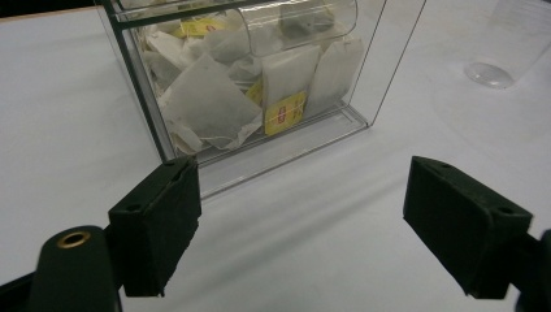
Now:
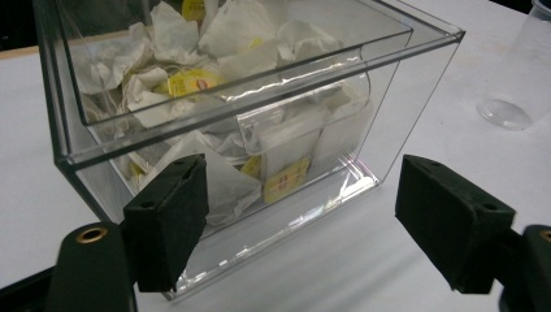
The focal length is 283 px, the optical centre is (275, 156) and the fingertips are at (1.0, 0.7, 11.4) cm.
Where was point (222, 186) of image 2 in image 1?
[229, 107]
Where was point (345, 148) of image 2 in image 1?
[338, 90]
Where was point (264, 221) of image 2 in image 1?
[264, 152]
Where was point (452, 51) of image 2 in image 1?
out of view
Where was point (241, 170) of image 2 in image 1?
[245, 94]
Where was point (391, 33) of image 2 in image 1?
out of view
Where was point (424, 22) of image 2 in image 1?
out of view
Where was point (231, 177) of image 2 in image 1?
[237, 99]
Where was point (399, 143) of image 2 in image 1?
[384, 88]
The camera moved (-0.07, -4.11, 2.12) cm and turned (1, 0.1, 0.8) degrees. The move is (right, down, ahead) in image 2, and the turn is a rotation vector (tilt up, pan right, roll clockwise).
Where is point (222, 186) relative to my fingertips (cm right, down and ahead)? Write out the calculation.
In image 1: (229, 107)
Lens distortion: small
With the camera's turn undone = (229, 107) rotated by (-1, -0.1, -0.8) degrees = (228, 113)
Parallax in y = 113 − 186 = -73 px
Pixels from centre = 113 − 156 = -43 px
Depth = (focal length × move down − pixels from centre × move ahead) ÷ parallax = (283 × (-4.11) − (-43) × 2.12) ÷ (-73) = (-1163.13 − (-91.16)) ÷ (-73) = -1071.97 ÷ (-73) = 14.7 cm
Right of the camera = (x − centre x) × depth ÷ focal length = (222 − 275) × 14.7 ÷ 283 = -2.8 cm
Down from the camera = (y − centre y) × depth ÷ focal length = (186 − 156) × 14.7 ÷ 283 = 1.6 cm
Offset = (right, down, depth) − fingertips = (-2.8, 1.6, 14.7) − (1.0, 0.7, 11.4) = (-3.8, 0.9, 3.3) cm
If I closed now, would that point be between the fingertips? no
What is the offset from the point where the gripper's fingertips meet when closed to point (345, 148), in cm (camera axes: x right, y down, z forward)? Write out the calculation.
In image 1: (338, 90)
Lens distortion: small
With the camera's turn undone = (338, 90) rotated by (-1, -0.1, -0.8) degrees = (336, 94)
Parallax in y = 94 − 148 = -54 px
Pixels from centre = 94 − 156 = -62 px
Depth = (focal length × move down − pixels from centre × move ahead) ÷ parallax = (283 × (-4.11) − (-62) × 2.12) ÷ (-54) = (-1163.13 − (-131.44)) ÷ (-54) = -1031.69 ÷ (-54) = 19.1 cm
Right of the camera = (x − centre x) × depth ÷ focal length = (345 − 275) × 19.1 ÷ 283 = 4.7 cm
Down from the camera = (y − centre y) × depth ÷ focal length = (148 − 156) × 19.1 ÷ 283 = -0.5 cm
Offset = (right, down, depth) − fingertips = (4.7, -0.5, 19.1) − (1.0, 0.7, 11.4) = (3.7, -1.2, 7.7) cm
If I closed now, would that point be between the fingertips? no
